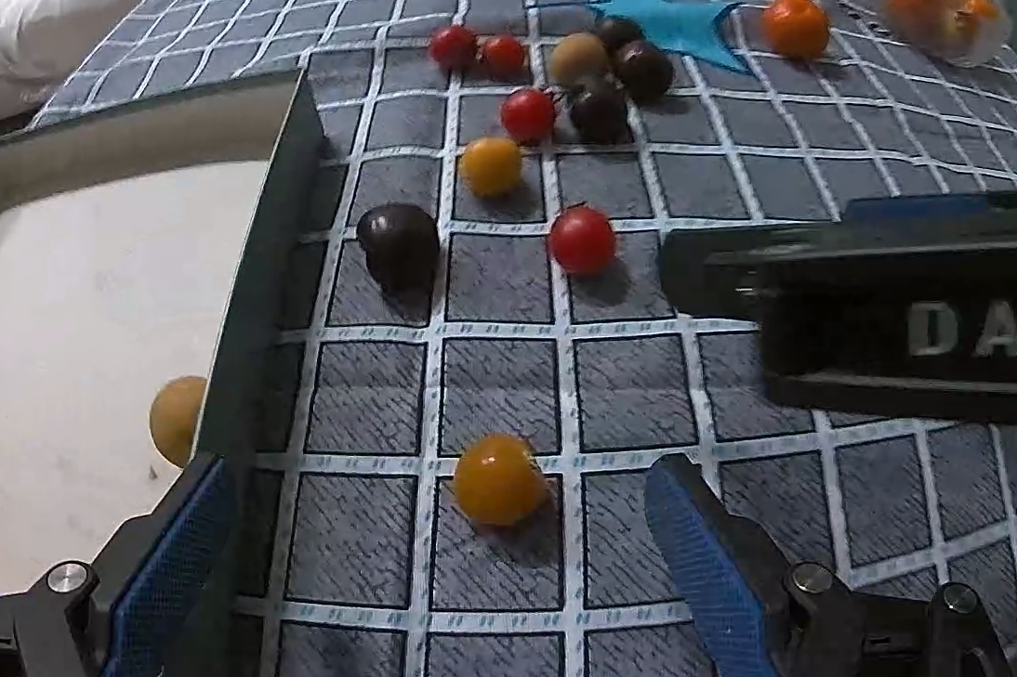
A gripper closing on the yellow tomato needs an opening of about 2.2 cm.
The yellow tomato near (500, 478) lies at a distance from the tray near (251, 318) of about 8.5 cm.
